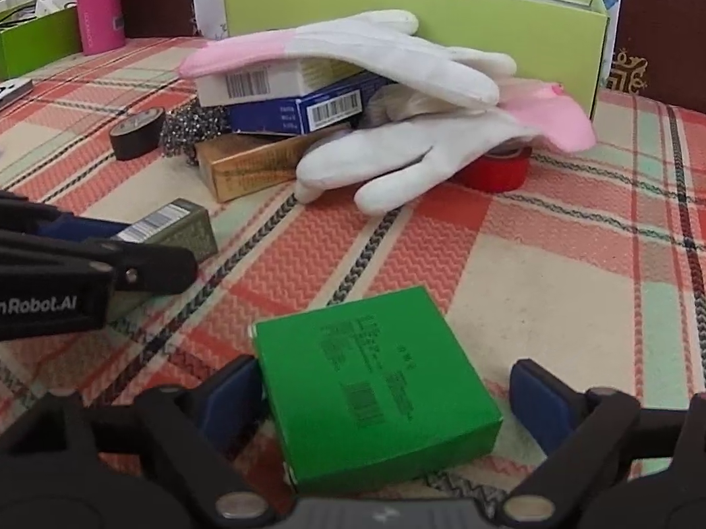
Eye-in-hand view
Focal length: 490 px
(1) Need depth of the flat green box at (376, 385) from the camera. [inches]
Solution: 4.9
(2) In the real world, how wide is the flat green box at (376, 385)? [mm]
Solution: 54
